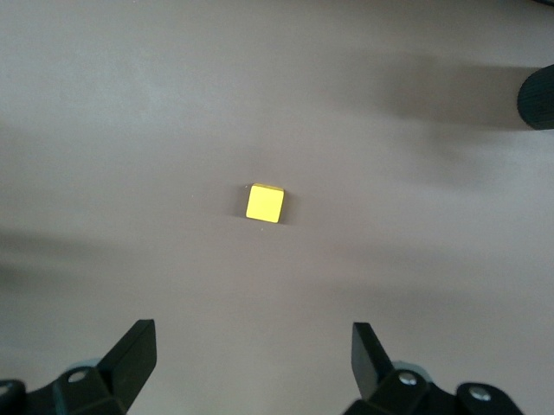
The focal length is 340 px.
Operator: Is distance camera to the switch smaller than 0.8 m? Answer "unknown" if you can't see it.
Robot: unknown
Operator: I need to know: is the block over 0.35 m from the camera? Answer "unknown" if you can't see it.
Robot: Yes.
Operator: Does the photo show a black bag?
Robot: No.
